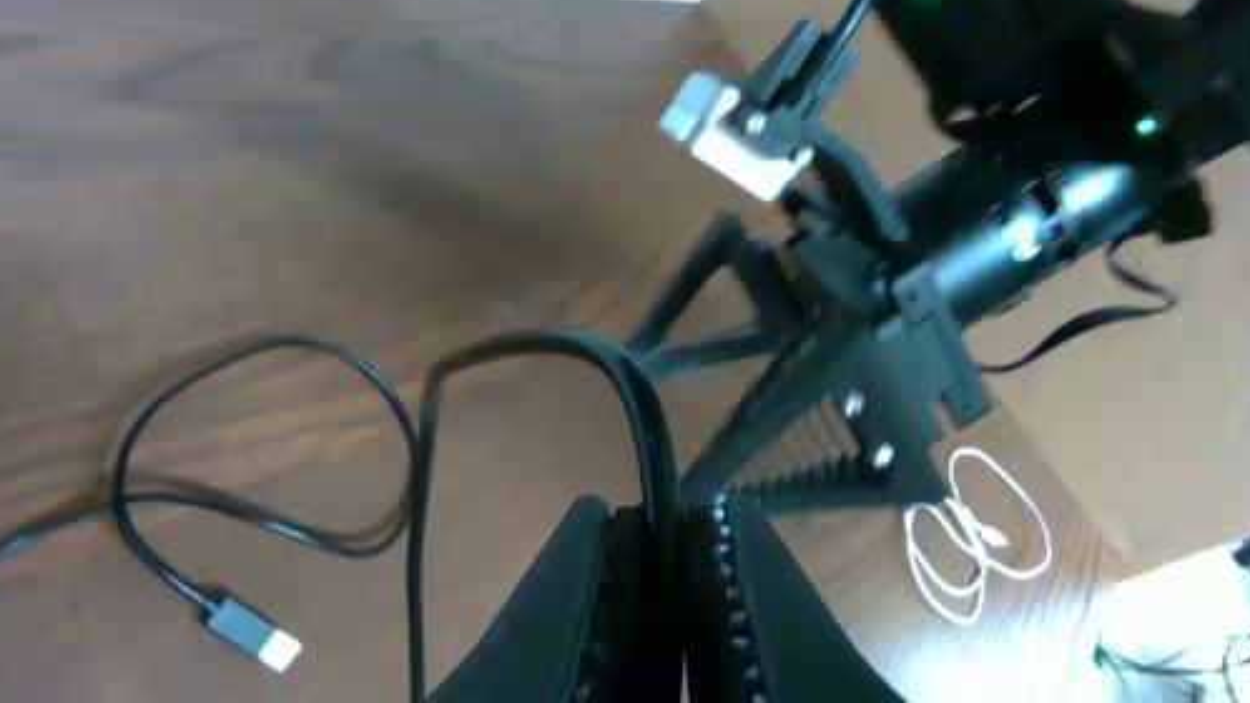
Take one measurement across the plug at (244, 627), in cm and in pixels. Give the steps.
Actual span ≈ 4.0 cm
Opposite edges: (213, 608), (292, 658)
Apparent span = √((292 - 213)² + (658 - 608)²) = 93 px
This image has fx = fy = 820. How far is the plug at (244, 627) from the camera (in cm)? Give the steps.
Depth = focal length × actual span / apparent span = 820 × 4.0 / 93 = 35.3 cm
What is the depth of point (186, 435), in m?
0.38
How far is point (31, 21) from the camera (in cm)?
45.9
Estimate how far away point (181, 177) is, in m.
0.46
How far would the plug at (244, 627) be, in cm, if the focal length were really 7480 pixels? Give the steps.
Depth = focal length × actual span / apparent span = 7480 × 4.0 / 93 = 321.7 cm
